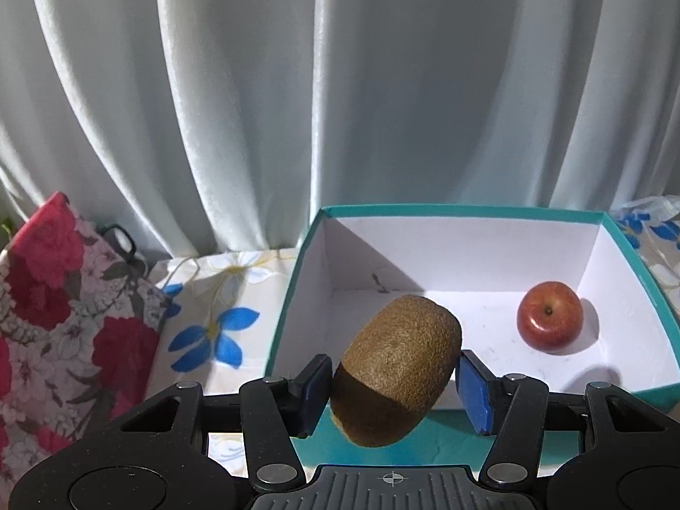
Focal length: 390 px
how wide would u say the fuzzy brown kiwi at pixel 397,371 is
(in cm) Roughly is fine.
About 4 cm.

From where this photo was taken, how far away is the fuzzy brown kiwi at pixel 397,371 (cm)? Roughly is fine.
About 13 cm.

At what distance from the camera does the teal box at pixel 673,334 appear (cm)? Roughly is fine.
About 23 cm.

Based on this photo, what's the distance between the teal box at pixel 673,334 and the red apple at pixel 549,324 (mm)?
About 117 mm.

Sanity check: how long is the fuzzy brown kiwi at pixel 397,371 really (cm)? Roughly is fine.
About 6 cm.

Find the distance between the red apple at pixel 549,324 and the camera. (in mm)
About 327 mm.

